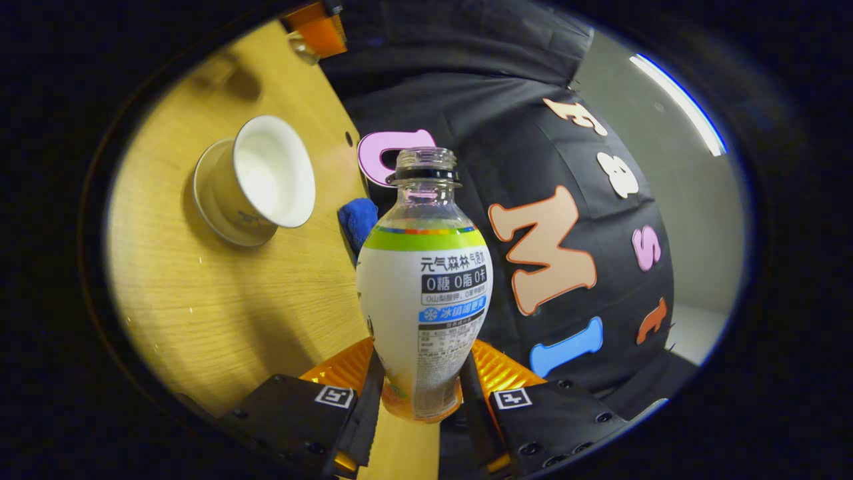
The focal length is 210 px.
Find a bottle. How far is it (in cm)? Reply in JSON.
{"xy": [424, 261], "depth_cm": 7.8}
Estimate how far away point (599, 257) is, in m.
0.630
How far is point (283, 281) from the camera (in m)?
0.194
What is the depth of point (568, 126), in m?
0.747
